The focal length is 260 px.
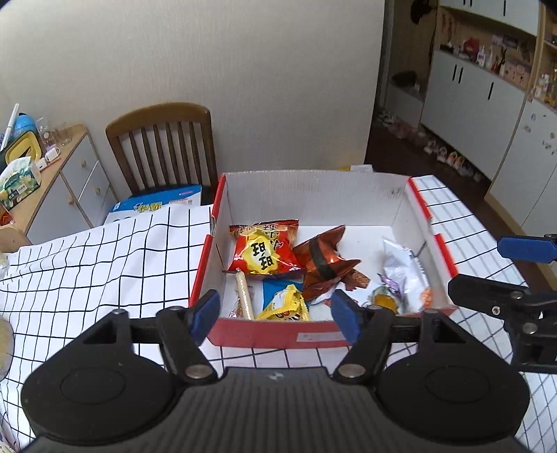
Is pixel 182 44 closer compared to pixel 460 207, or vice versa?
pixel 460 207

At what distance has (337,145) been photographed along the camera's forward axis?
122.6cm

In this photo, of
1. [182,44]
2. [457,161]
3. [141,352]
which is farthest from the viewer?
[457,161]

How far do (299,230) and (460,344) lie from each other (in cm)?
36.3

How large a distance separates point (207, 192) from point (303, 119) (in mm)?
527

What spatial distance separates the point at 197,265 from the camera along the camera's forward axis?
0.381m

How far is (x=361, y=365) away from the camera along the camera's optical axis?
0.202ft

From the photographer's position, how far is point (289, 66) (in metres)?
0.884

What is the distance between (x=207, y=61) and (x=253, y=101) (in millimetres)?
260

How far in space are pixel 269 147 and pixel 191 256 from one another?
866 millimetres

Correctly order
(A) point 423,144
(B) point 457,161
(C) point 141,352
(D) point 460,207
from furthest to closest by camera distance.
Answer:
(A) point 423,144, (B) point 457,161, (D) point 460,207, (C) point 141,352

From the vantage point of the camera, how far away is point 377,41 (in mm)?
848

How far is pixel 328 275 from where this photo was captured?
0.303 m

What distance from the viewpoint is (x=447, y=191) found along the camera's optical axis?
0.497 meters

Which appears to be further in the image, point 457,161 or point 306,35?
point 457,161

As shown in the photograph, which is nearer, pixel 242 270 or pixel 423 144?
pixel 242 270

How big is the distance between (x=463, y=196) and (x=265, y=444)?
7.306 feet

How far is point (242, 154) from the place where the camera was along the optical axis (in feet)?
3.709

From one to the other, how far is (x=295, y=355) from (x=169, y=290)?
20.0 centimetres

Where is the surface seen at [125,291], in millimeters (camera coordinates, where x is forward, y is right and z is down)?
(340, -226, 90)

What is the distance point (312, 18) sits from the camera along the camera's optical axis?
2.437ft

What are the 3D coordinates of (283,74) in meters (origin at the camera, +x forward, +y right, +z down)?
(0.905, 0.031, -0.630)

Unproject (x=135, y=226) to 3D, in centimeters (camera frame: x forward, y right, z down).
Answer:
(42.6, -25.5, -1.0)
